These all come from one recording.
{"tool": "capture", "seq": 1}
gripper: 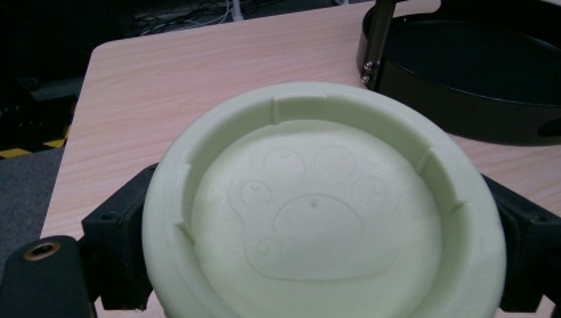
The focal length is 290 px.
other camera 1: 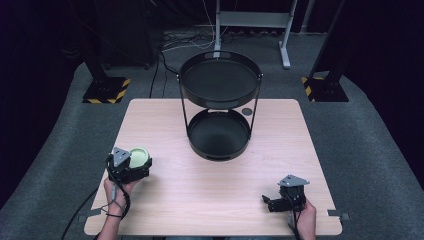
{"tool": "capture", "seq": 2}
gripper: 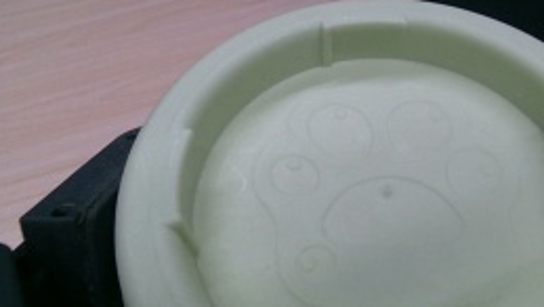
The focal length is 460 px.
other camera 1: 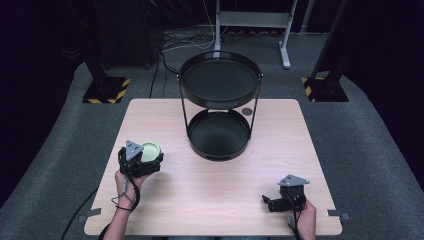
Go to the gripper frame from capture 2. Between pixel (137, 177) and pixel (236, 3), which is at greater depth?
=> Pixel (236, 3) is deeper.
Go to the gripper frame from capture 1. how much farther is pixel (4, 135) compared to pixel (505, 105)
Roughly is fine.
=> Estimated 105 cm.
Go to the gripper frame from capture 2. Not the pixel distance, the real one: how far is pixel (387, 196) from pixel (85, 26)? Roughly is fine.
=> Roughly 34 cm.
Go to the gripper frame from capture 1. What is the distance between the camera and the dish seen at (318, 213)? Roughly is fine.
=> It's roughly 7 cm from the lens.
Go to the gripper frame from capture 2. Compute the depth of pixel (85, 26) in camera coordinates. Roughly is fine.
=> That's 36 cm.
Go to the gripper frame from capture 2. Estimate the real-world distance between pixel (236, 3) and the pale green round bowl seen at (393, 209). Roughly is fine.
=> 31 cm
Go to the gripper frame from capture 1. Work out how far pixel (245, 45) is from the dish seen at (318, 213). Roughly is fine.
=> approx 34 cm
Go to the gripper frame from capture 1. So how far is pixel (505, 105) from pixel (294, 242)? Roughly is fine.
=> Approximately 23 cm.
